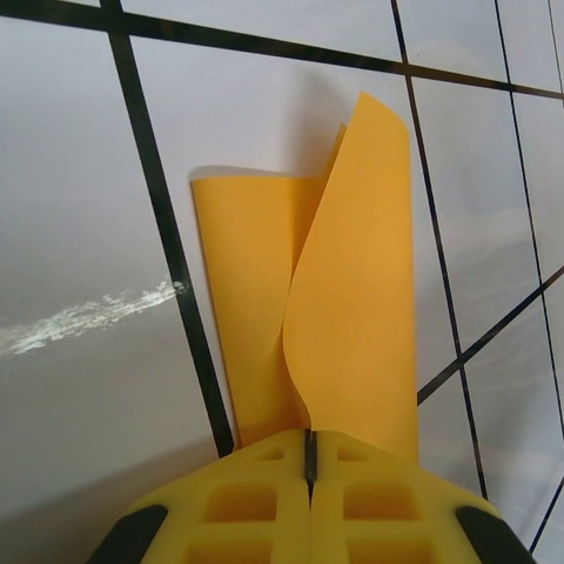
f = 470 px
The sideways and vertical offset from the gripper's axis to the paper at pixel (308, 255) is 0.1 cm to the left and 3.3 cm up.
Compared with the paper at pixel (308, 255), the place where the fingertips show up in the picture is lower.
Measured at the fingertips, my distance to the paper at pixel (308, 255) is 4.1 cm.
